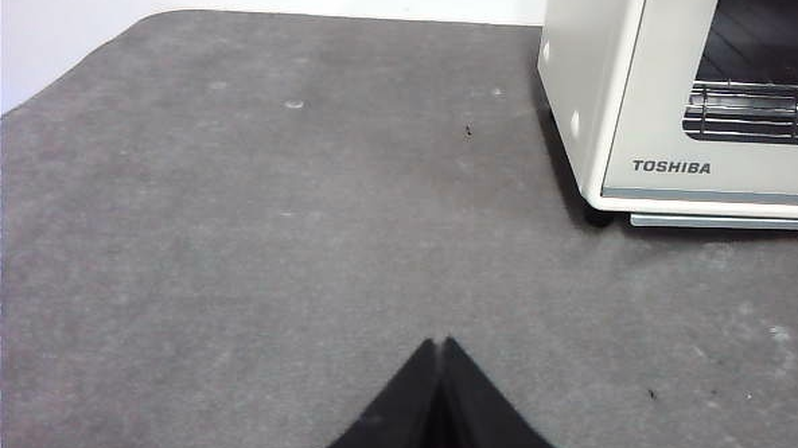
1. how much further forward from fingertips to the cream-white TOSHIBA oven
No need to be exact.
Approx. 8 inches.
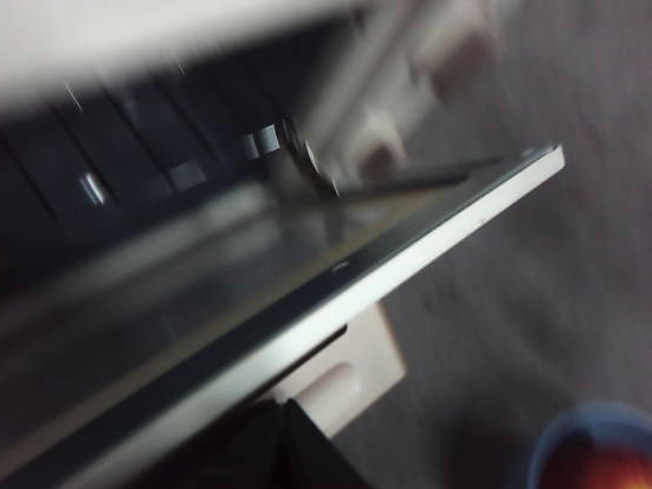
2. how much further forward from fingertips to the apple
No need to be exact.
Approx. 4 inches.
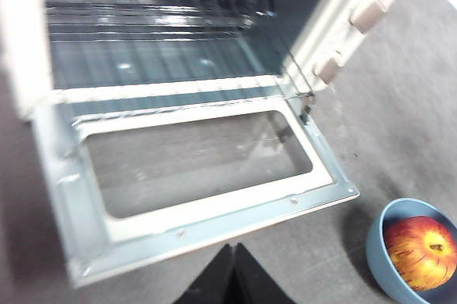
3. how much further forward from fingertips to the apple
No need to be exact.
Approx. 8 inches.
